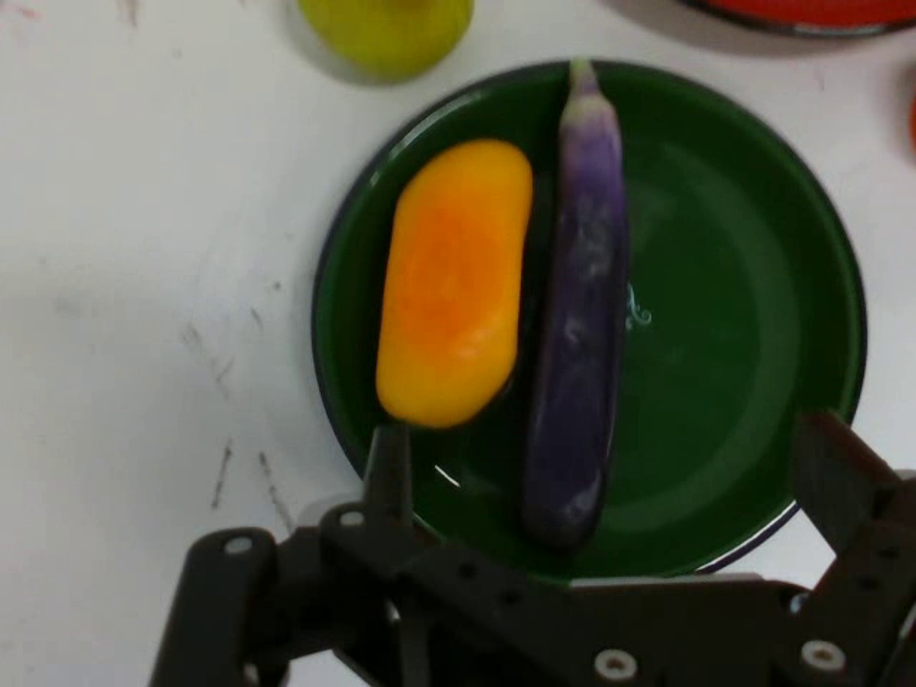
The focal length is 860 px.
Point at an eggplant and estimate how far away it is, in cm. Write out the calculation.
Location: (580, 317)
Opposite edges: (557, 547), (605, 98)
Span in pixels = √((605 - 557)² + (547 - 98)²) = 452 px
Physical span ≈ 17.9 cm
Depth = focal length · physical span / span in pixels = 860 · 17.9 / 452 = 34.1 cm
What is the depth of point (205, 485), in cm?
37.7
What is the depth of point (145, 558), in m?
0.37
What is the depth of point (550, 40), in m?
0.40
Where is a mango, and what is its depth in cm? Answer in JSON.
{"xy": [454, 281], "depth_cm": 33.4}
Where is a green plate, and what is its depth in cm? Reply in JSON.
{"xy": [744, 359], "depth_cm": 36.7}
